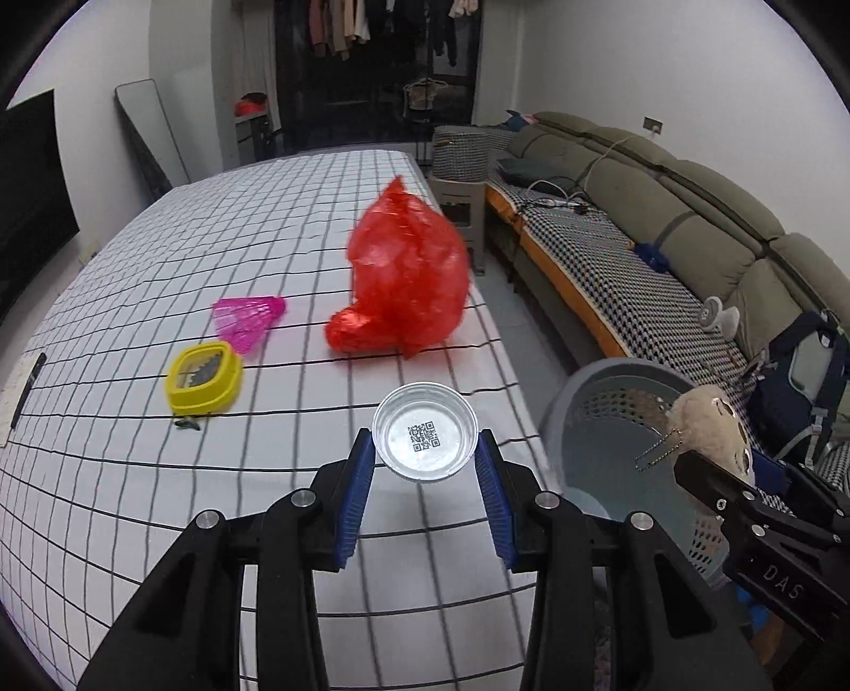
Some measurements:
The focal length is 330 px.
Before the grasp: does the red plastic bag at pixel x=405, y=253 fit within a 5 centimetres grip aperture? Return a boolean. -> False
Nearer to camera: the basket at pixel x=609, y=413, or the red plastic bag at pixel x=405, y=253? -> The red plastic bag.
i need the depth for the pink plastic shuttlecock at pixel x=243, y=320 -> Roughly 23.7 centimetres.
